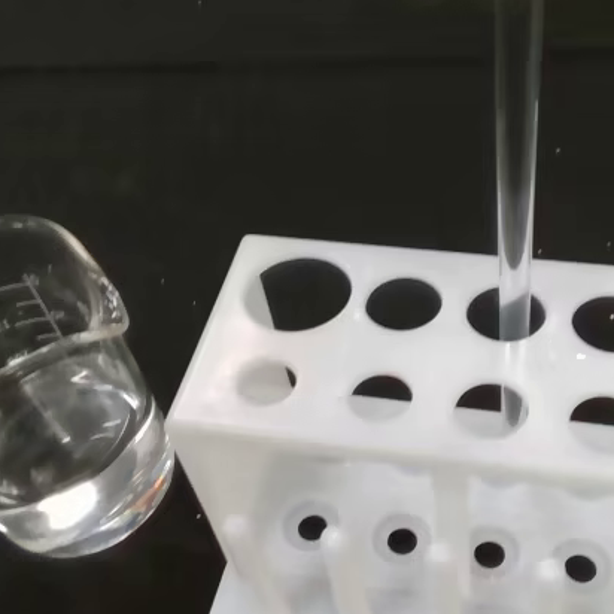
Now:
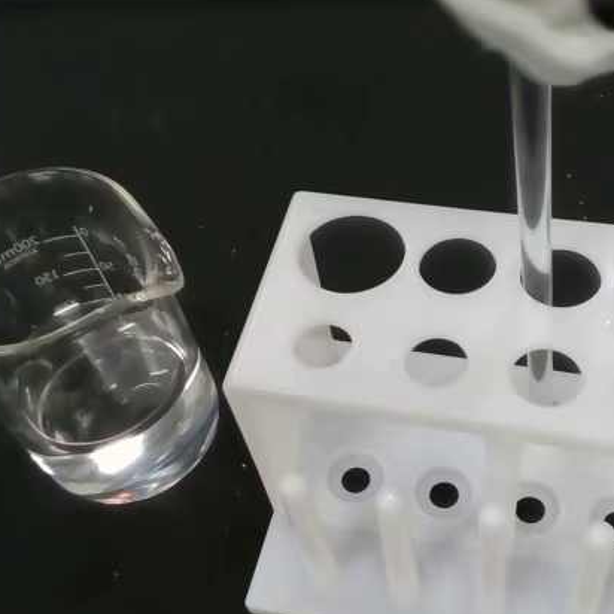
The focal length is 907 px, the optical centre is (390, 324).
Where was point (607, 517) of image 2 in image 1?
[567, 561]
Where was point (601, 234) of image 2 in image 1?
[548, 271]
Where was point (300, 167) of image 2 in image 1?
[262, 220]
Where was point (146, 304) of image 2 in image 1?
[92, 346]
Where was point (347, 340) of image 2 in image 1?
[293, 378]
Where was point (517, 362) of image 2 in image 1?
[464, 397]
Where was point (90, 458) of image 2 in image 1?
[40, 510]
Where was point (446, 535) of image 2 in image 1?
[403, 582]
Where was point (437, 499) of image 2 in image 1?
[395, 546]
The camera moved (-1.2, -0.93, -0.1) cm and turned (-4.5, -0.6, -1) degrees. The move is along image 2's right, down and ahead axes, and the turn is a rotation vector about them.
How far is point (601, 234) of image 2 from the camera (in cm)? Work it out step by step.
In image 1: (548, 271)
Lens distortion: small
Without the rotation = (548, 271) rotated by (4.5, 0.6, 1) degrees = (561, 202)
Shift in x = 561 - 601 = -40 px
Pixels from centre = 561 - 390 = 171 px
Depth = (focal length * move right - pixels from centre * move ahead) / shift = (907 * (-1.2) - 171 * (-0.1)) / (-40) = (-1088.4 - (-17.1)) / (-40) = -1071.3 / (-40) = 26.8 cm
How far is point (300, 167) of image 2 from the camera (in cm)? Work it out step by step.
In image 1: (262, 220)
Lens distortion: small
Without the rotation = (262, 220) rotated by (4.5, 0.6, 1) degrees = (273, 145)
Shift in x = 273 - 300 = -27 px
Pixels from centre = 273 - 390 = -117 px
Depth = (focal length * move right - pixels from centre * move ahead) / shift = (907 * (-1.2) - (-117) * (-0.1)) / (-27) = (-1088.4 - 11.7) / (-27) = -1100.1 / (-27) = 40.7 cm
